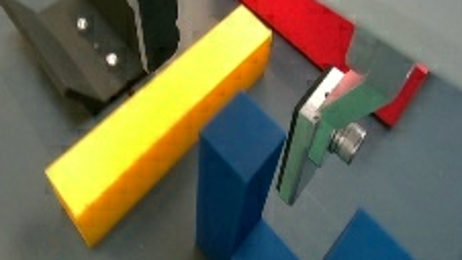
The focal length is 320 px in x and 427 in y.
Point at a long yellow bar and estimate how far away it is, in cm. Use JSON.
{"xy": [119, 162], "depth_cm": 21.6}
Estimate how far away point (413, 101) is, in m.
0.302
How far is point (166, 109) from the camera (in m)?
0.237
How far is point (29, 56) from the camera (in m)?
0.306
